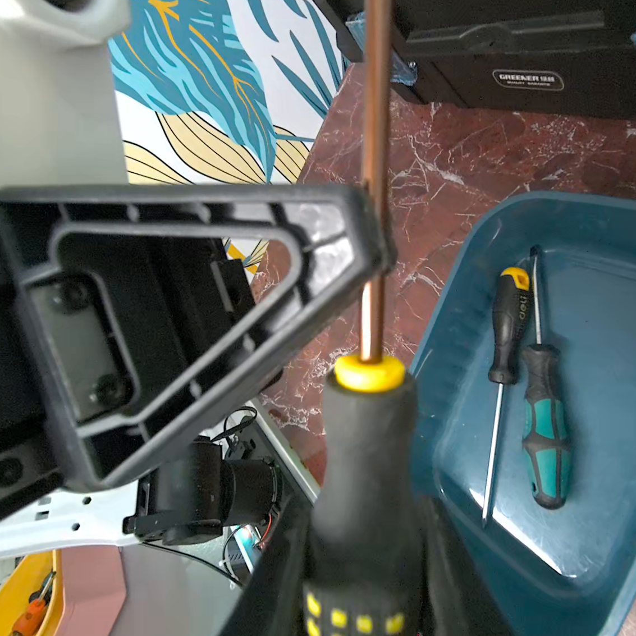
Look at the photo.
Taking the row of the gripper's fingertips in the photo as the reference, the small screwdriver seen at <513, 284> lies above it.
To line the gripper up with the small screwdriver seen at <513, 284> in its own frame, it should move 108 millimetres to the right and 32 millimetres down.
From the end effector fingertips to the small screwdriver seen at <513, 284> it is 235 millimetres.
